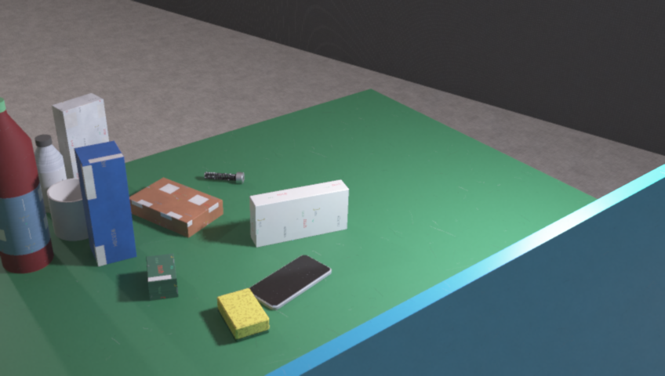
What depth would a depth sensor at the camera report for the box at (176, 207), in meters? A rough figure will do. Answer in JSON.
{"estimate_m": 1.5}

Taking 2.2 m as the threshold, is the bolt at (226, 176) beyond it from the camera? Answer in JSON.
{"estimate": false}

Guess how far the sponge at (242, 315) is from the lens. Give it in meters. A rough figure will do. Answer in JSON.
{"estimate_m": 1.2}

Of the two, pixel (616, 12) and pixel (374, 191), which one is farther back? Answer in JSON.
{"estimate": "pixel (616, 12)"}

